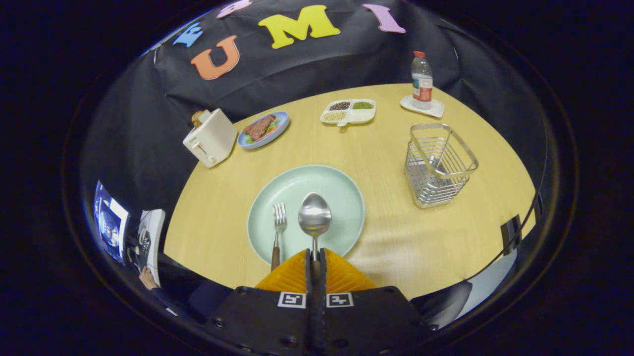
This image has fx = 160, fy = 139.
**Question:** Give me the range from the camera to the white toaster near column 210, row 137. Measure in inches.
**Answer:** In this image, the depth of the white toaster near column 210, row 137 is roughly 15.9 in.

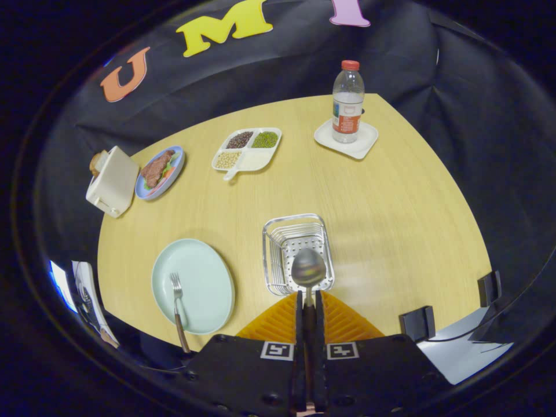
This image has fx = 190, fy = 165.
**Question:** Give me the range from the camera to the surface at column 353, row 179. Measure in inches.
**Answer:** In this image, the depth of the surface at column 353, row 179 is roughly 13.4 in.

